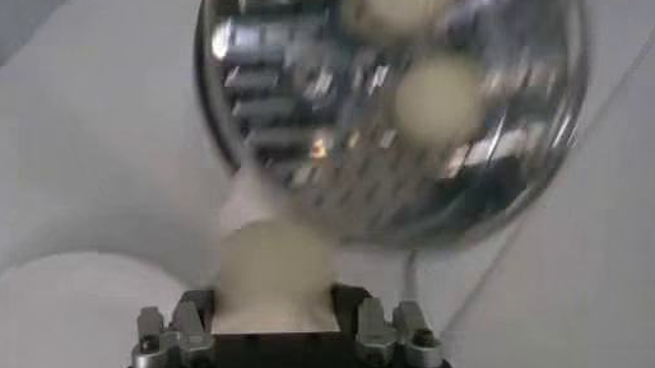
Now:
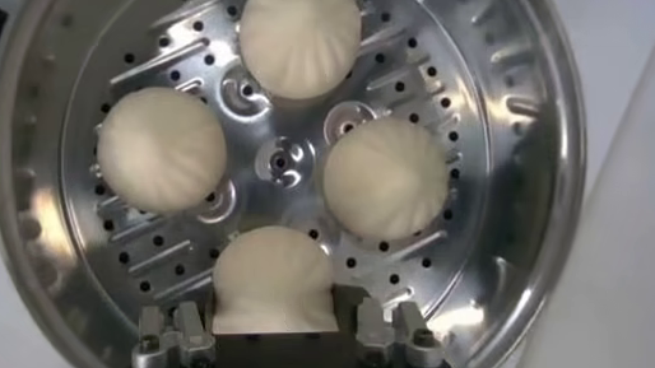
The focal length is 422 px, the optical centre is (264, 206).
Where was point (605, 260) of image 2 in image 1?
[536, 246]
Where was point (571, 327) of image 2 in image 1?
[502, 290]
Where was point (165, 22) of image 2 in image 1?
out of view
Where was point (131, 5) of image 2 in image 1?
out of view
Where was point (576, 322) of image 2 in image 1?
[507, 287]
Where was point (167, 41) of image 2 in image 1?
out of view
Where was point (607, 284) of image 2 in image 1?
[533, 264]
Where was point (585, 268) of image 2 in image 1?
[522, 249]
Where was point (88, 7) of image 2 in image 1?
out of view
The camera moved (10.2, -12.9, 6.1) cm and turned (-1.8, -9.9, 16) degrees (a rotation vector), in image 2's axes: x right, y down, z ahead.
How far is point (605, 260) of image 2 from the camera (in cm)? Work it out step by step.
Same point in image 1: (536, 246)
Lens distortion: small
Corrected for the turn = (536, 246) rotated by (1.8, 9.9, -16) degrees = (651, 139)
Parallax in y = 139 - 260 = -121 px
Pixels from centre = 139 - 206 = -67 px
Depth = (focal length * move down - pixels from centre * move ahead) / parallax = (422 * (-12.9) - (-67) * 6.1) / (-121) = (-5443.8 - (-408.7)) / (-121) = -5035.1 / (-121) = 41.6 cm
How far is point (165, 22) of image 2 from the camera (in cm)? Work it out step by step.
Same point in image 1: out of view, so can't triangulate
Depth by eye ≈ 27.2 cm
